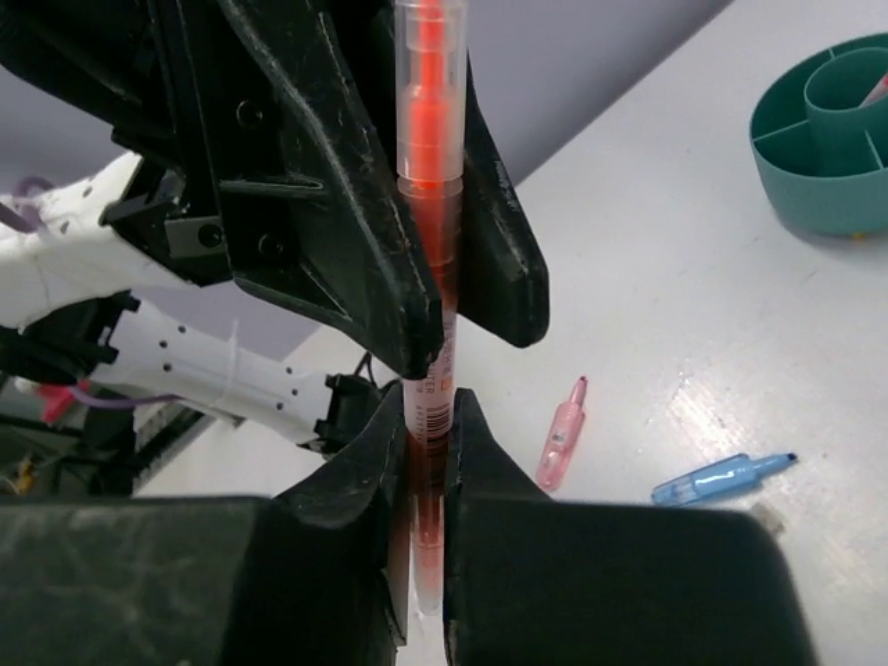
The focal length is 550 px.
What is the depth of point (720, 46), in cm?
66.4
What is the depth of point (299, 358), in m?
0.85
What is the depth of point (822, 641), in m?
0.36
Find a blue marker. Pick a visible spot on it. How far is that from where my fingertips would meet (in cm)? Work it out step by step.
Where the fingertips would meet: pixel (434, 399), depth ~ 14.9 cm
Blue marker: pixel (738, 475), depth ~ 42.4 cm
Forward = object depth - fingertip depth = 42.4 - 14.9 = 27.5 cm
Right of the fingertips ~ 22.8 cm
Down from the fingertips ~ 9.6 cm
Straight-line distance = sqrt(forward**2 + right**2 + down**2) = sqrt(27.5**2 + 22.8**2 + 9.6**2) = 37.0 cm
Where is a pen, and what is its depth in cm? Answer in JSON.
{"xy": [430, 27], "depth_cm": 7.3}
